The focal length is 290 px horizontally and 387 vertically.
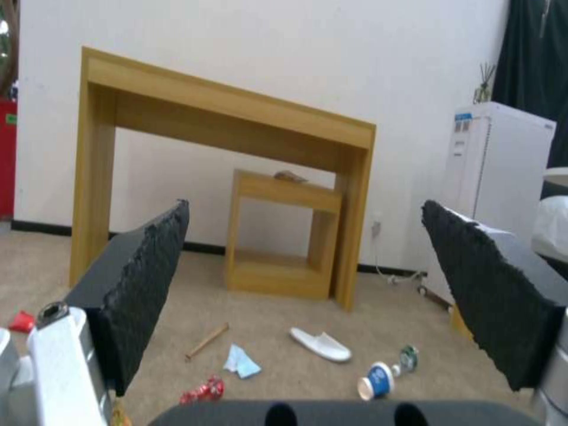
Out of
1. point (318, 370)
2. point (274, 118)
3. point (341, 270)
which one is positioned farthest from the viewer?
point (341, 270)

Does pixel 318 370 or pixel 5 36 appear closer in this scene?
pixel 318 370

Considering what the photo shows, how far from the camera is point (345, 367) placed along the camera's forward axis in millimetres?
1098

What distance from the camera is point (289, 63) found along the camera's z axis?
1.956m

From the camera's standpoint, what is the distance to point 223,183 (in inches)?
77.01

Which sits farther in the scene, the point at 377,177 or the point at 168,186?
the point at 377,177

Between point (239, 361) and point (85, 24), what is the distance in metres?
1.720

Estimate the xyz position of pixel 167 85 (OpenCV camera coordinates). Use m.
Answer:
(-0.508, -0.413, 1.229)

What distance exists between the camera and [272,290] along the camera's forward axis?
1558 millimetres

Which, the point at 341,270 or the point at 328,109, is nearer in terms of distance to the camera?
the point at 341,270

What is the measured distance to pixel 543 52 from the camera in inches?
95.80

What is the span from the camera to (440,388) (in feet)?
3.596

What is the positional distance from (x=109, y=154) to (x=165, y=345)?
88.7 centimetres

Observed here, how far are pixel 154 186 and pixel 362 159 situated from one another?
51.46 inches

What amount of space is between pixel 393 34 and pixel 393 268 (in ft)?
4.438

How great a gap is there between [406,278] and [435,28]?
4.840 feet

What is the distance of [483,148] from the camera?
1686 mm

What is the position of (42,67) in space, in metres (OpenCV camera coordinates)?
(-1.398, -0.625, 1.627)

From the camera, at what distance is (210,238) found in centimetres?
196.1

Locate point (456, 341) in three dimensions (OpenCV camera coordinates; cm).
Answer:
(89.6, 50.7, 148.1)

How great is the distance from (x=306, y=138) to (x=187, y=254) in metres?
0.947

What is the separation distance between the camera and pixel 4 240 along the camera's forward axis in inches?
60.08

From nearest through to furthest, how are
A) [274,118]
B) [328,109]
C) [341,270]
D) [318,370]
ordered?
[318,370]
[274,118]
[341,270]
[328,109]
